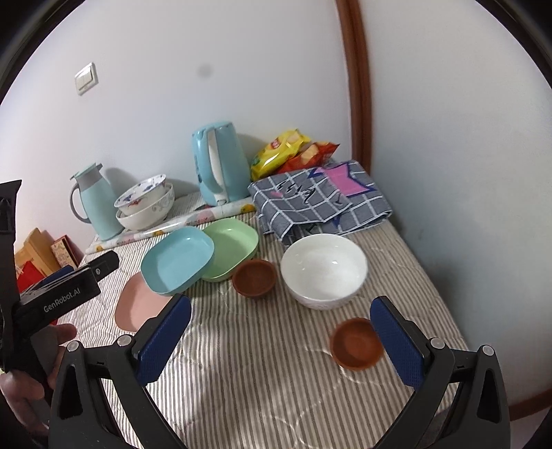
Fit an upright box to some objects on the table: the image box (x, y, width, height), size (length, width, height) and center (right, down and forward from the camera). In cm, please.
large white bowl: [280, 234, 88, 76]; [12.4, 12.1, 6.0]; [7.6, 7.8, 30.8] cm
small brown bowl: [232, 259, 45, 39]; [6.8, 6.7, 2.9]; [-3.3, 9.4, 33.8] cm

